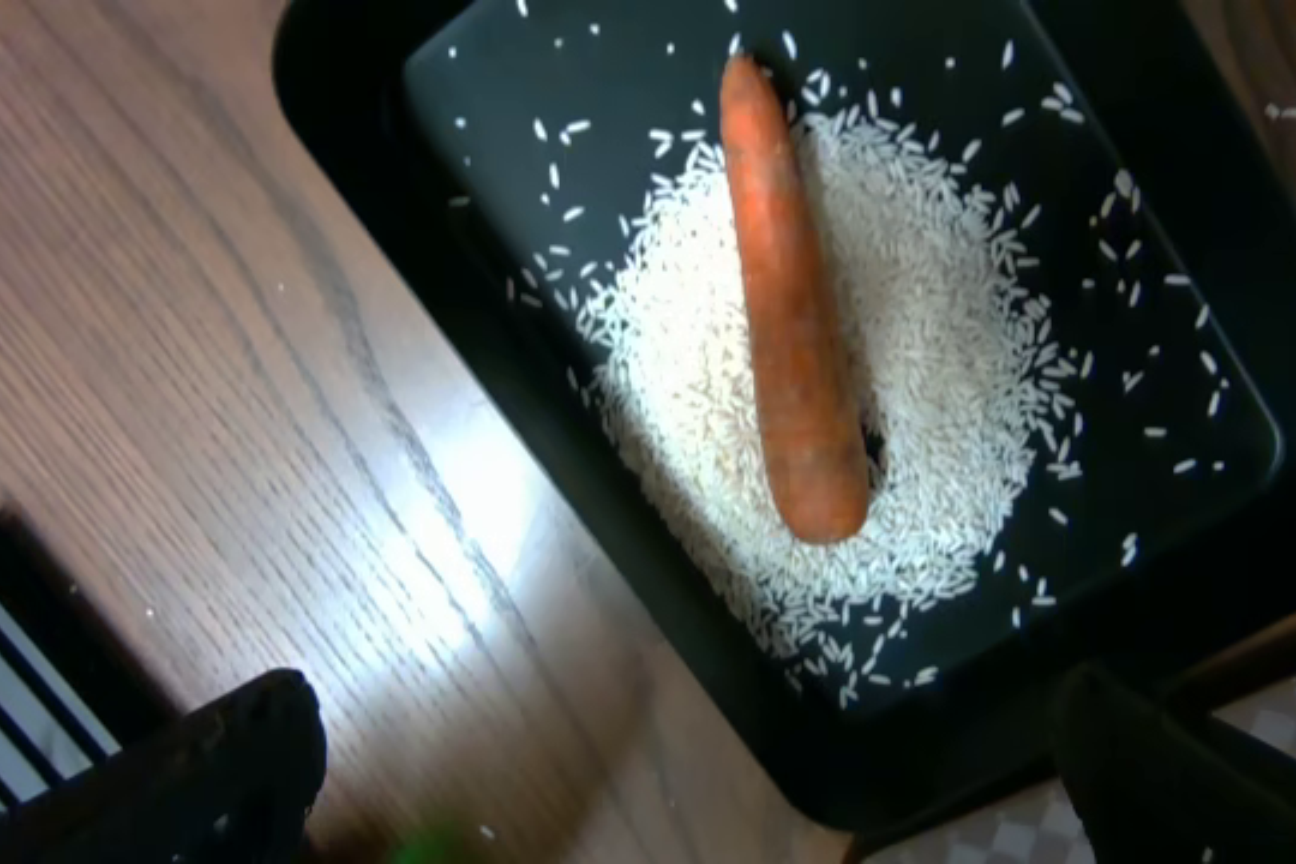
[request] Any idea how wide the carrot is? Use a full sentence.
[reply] The real width of the carrot is roughly 2.2 centimeters.
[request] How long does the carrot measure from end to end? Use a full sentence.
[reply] Based on the photo, the length of the carrot is estimated at 13.1 centimeters.
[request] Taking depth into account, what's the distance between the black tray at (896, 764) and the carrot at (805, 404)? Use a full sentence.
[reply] The real-world distance between the black tray at (896, 764) and the carrot at (805, 404) is approximately 11.7 centimeters.
